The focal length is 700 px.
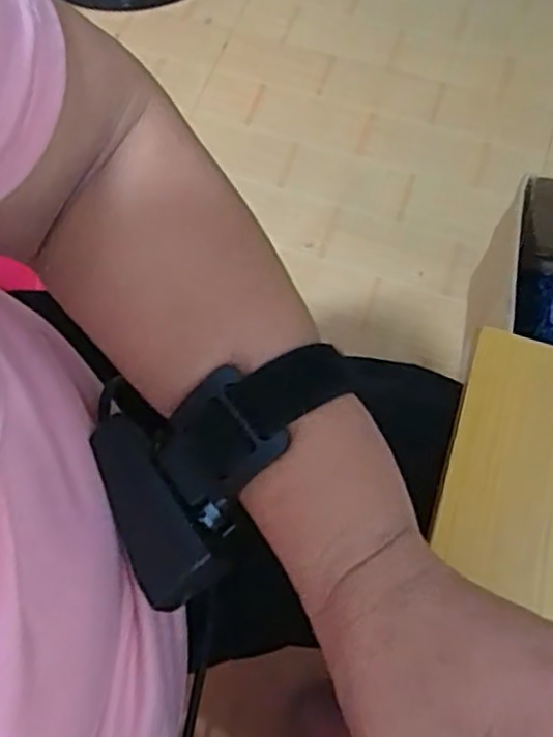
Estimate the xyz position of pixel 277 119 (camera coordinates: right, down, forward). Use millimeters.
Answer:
(2, -355, 943)

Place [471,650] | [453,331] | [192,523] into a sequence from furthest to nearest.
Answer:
[453,331] > [192,523] > [471,650]

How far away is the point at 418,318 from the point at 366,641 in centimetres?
68.5

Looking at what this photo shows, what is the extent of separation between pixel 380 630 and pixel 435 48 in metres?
0.954

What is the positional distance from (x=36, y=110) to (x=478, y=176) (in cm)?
81.9

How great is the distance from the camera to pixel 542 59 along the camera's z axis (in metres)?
0.951

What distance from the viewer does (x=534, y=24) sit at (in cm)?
95.1

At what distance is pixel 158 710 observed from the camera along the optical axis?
11.57 inches

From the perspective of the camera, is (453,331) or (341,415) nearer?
(341,415)

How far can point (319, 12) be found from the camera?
996 millimetres

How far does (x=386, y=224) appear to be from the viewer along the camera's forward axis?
2.928ft

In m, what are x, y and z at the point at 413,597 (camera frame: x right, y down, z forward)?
(0.041, 0.066, 0.217)

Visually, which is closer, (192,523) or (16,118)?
(16,118)

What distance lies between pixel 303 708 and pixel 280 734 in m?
0.034

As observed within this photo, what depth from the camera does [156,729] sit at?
29.3 centimetres

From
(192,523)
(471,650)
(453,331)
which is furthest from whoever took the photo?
(453,331)

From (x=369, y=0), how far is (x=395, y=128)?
0.232 meters

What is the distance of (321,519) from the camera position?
0.760ft

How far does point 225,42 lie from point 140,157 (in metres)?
0.839

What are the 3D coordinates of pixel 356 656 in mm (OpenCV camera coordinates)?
(24, 82, 218)

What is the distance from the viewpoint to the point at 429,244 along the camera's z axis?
0.874 metres

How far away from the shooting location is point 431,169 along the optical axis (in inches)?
36.33

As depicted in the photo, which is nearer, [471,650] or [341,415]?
[471,650]
